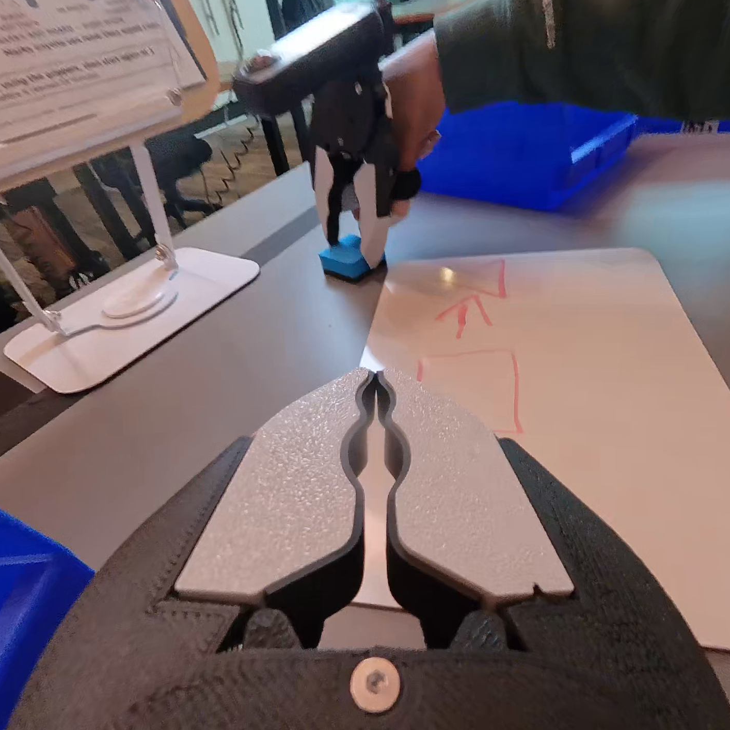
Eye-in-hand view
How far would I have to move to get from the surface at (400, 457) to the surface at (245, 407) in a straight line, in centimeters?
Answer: roughly 22.9 cm
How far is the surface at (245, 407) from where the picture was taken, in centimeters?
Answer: Estimated at 30.3 cm.
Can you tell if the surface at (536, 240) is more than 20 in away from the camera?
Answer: nope
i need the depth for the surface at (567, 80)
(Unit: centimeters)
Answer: About 31.4 cm.
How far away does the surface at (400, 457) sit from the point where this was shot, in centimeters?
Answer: The camera is 9.5 cm from the surface at (400, 457).
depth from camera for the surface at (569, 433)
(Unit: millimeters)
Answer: I'd say 235 mm.
